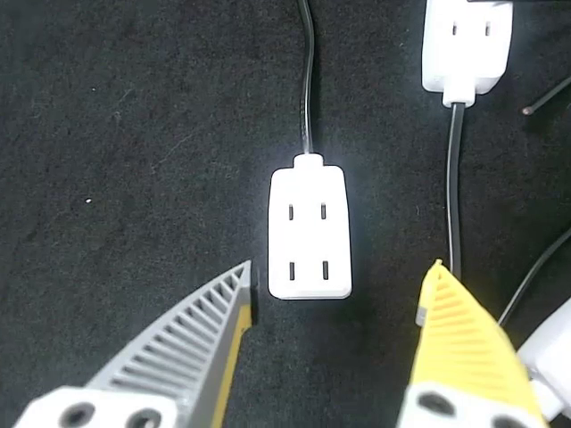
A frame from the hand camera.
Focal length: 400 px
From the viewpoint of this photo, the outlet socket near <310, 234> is 14.4 cm away.
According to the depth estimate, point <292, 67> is 17.8 cm from the camera.
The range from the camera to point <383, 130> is 16.8 cm.
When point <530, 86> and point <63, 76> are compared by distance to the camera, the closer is point <530, 86>.
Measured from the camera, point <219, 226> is 16.8 cm away.
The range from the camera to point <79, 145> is 18.4 cm.
